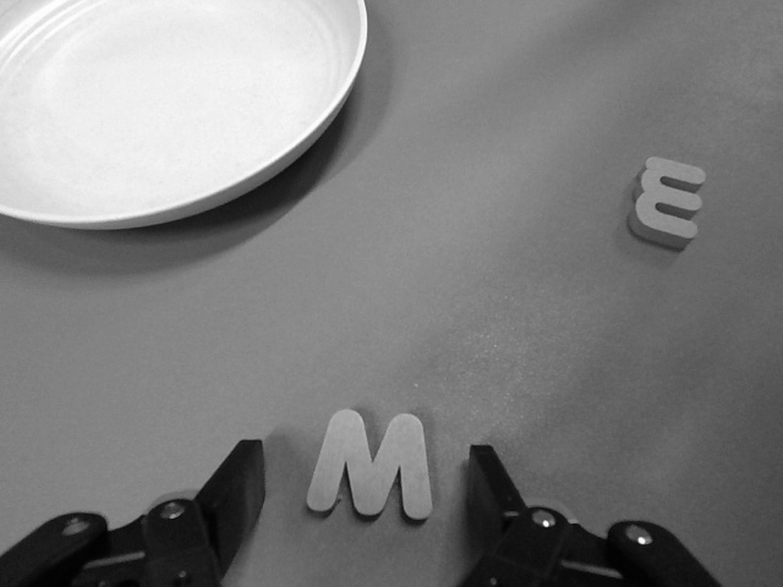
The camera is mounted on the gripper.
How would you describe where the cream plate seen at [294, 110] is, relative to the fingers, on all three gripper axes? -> 3.7 cm to the left; 14.4 cm up; 6.8 cm forward
